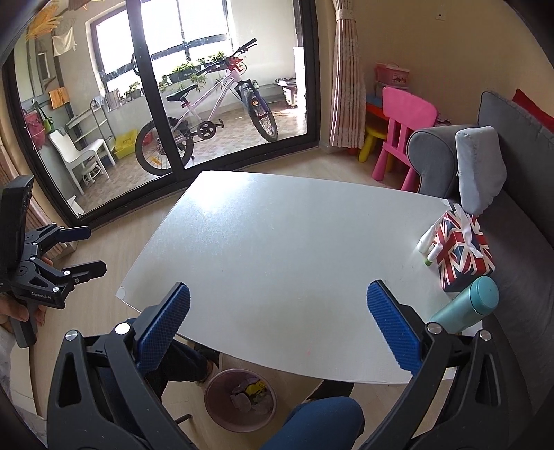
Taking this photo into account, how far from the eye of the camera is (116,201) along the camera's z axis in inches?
51.60

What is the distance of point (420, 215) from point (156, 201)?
1.619m

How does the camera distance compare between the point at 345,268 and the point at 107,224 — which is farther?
the point at 107,224

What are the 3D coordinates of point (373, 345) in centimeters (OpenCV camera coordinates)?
(17.6, 22.3, 31.6)

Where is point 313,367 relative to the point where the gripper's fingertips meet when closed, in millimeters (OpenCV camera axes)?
(63, 213, 177)

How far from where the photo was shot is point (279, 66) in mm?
1502

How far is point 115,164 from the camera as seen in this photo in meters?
2.095

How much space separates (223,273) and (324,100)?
4.757 feet

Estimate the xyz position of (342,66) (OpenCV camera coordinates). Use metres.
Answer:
(0.403, -0.971, 0.996)

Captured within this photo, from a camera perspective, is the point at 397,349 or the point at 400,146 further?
the point at 400,146

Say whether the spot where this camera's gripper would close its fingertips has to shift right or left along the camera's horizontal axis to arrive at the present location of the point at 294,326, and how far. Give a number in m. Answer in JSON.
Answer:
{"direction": "right", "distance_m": 0.032}

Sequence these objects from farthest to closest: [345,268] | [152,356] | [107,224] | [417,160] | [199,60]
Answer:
[107,224] > [199,60] > [417,160] > [345,268] > [152,356]

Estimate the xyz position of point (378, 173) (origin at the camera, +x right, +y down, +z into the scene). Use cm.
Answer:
(69.3, -34.5, 130.4)

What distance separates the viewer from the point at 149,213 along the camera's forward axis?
1.346 metres

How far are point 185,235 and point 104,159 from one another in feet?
8.506

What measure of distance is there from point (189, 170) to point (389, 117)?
1377mm

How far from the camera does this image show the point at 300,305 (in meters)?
0.393

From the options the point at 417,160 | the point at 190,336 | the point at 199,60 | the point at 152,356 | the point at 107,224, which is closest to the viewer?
the point at 152,356

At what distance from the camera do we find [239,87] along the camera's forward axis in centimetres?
143.9

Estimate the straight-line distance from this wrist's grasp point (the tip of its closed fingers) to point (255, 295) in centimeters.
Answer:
31.0

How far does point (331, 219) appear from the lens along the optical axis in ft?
1.759

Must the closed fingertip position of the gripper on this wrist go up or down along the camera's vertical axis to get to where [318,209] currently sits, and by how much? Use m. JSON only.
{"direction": "up", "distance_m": 0.077}

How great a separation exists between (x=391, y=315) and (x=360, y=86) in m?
1.436

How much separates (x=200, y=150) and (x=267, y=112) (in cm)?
65.2

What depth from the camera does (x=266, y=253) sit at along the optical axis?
1.590 ft

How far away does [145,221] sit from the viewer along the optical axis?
50.70 inches

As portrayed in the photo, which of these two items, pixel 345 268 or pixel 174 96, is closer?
pixel 345 268
